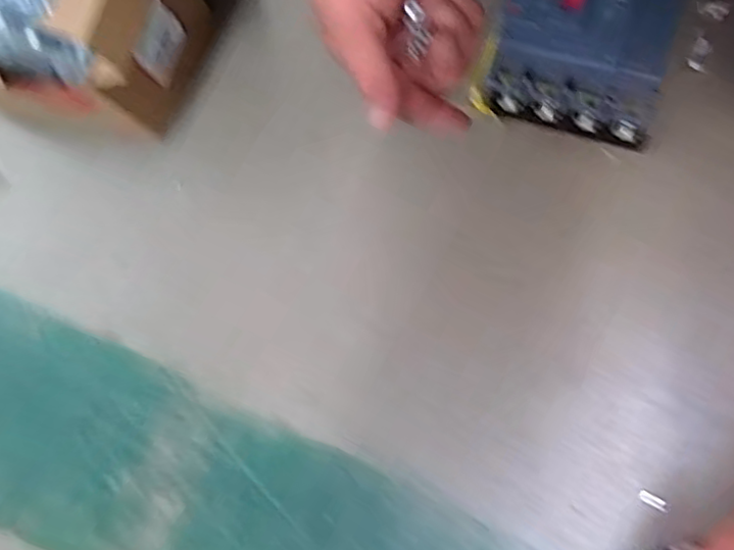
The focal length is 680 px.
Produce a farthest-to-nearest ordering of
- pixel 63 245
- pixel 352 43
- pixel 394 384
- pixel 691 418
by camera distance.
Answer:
1. pixel 63 245
2. pixel 394 384
3. pixel 691 418
4. pixel 352 43

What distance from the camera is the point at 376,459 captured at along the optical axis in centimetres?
56.7

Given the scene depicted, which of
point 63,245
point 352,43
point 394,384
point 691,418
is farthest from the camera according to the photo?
point 63,245

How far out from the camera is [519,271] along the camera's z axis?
0.580 meters

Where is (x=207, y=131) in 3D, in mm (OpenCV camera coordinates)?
(-149, -140, 669)

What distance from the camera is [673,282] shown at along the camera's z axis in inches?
21.03

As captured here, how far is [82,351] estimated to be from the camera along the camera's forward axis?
2.137ft

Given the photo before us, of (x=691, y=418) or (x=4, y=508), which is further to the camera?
(x=4, y=508)

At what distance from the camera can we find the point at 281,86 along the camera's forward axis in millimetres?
660

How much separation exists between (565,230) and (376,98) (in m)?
0.282

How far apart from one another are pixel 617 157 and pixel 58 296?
50.3 cm

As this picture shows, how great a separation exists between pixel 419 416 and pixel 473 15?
0.335 m

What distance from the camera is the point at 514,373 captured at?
56.6 cm

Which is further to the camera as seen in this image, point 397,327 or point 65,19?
point 397,327

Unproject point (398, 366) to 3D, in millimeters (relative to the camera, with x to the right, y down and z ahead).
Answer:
(29, 73, 585)

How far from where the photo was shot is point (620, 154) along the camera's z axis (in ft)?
1.815

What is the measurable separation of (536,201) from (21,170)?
480 mm

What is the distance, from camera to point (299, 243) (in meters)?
0.632

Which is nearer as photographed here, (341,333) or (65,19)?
(65,19)

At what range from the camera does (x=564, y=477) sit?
0.532 m

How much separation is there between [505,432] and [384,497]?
0.104 m

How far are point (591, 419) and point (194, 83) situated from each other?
47.7 cm

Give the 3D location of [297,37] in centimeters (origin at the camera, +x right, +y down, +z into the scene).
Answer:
(-6.8, -23.2, 65.4)
